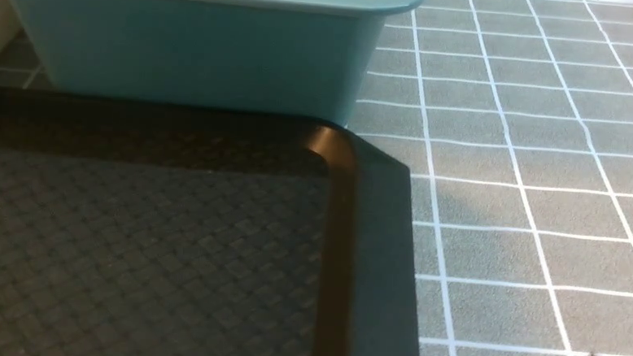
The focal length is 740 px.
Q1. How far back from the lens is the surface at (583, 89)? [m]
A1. 0.445 metres

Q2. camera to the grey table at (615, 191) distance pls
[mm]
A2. 359 millimetres

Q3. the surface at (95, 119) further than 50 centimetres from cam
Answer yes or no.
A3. No

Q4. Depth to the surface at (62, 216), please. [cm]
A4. 32.9 centimetres

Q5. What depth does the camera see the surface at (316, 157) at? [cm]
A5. 36.8 centimetres

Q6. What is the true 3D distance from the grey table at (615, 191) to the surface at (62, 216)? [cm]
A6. 26.0 centimetres

